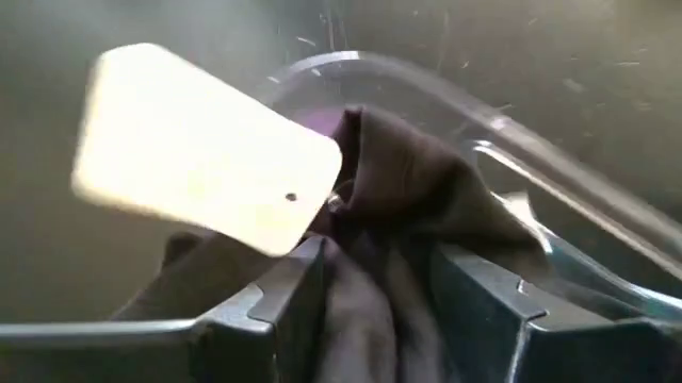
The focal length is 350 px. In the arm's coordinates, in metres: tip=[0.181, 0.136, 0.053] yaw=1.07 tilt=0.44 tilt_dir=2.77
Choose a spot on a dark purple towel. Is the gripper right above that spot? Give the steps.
Dark purple towel: pixel (410, 182)
Going straight down, the gripper lands at: (378, 251)
Gap right in the picture ≈ 0.010 m
Gap up in the picture ≈ 0.021 m
Picture right, in the arm's axes = (cos(yaw), sin(yaw)) = (cos(1.07), sin(1.07)) = (0.480, 0.877)
Picture up, in the arm's axes = (-sin(yaw), cos(yaw)) = (-0.877, 0.480)
Move = gap right * picture right + gap up * picture up = 0.010 * (0.480, 0.877) + 0.021 * (-0.877, 0.480) = (-0.014, 0.019) m
New position = tip + move = (0.181, 0.136) + (-0.014, 0.019) = (0.167, 0.155) m
Length of the move = sqrt((-0.014)^2 + 0.019^2) = 0.024 m
Lined up (within 0.02 m)? 0.024 >= 0.02, so no
